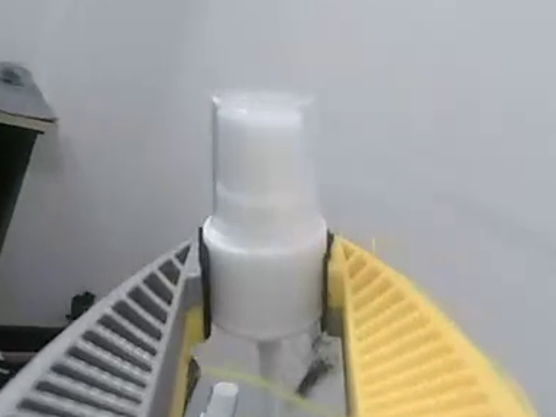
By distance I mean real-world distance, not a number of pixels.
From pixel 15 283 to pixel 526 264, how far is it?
1127 millimetres

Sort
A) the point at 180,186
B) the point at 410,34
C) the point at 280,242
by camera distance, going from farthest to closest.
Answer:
the point at 180,186
the point at 410,34
the point at 280,242

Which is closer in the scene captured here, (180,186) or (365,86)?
(365,86)

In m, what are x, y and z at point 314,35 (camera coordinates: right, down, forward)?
(0.058, -0.273, 1.019)

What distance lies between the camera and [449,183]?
2.621 ft

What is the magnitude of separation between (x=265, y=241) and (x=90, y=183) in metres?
1.348

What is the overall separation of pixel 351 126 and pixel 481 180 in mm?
233

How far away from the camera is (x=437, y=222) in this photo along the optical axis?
2.650ft

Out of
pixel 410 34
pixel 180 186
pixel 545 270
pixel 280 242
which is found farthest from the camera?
pixel 180 186

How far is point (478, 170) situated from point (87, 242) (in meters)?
0.949

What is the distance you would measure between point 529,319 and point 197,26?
0.852m

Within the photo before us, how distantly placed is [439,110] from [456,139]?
0.048 m

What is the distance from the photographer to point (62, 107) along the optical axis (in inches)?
54.10

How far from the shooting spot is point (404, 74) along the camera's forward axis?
86.9cm

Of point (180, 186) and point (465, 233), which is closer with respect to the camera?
point (465, 233)

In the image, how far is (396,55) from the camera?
884 millimetres

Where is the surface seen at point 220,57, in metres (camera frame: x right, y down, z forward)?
(-0.107, -0.282, 1.213)

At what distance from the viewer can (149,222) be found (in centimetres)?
137.1

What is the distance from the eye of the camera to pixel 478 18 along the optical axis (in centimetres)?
78.6

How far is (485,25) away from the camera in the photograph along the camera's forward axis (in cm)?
77.8

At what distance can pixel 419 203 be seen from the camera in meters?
0.832

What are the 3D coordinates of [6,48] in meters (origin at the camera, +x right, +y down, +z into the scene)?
(-0.555, -0.327, 1.346)

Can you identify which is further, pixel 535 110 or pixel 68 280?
pixel 68 280
